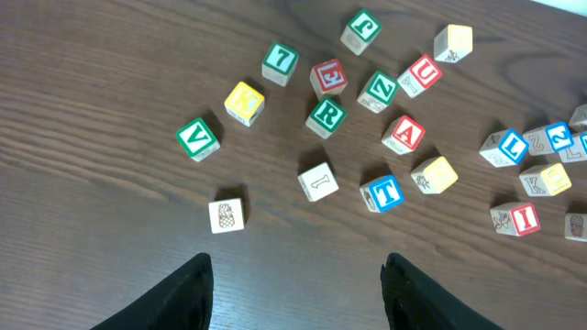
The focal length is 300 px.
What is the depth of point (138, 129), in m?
0.31
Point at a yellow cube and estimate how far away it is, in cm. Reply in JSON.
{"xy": [245, 100], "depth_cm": 30.0}
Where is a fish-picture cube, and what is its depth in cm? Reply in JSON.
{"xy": [196, 138], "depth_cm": 29.0}
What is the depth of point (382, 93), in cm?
31.9
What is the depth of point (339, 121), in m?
0.31
